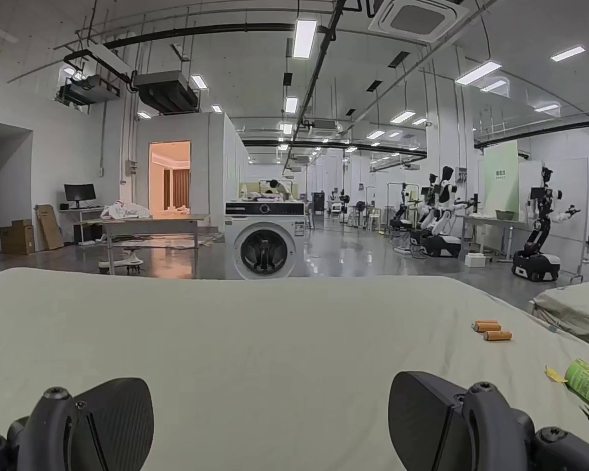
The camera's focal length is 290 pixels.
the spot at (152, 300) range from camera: 0.8m
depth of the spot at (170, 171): 7.0m
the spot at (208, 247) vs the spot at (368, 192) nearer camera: The spot at (208, 247)
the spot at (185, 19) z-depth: 5.0m
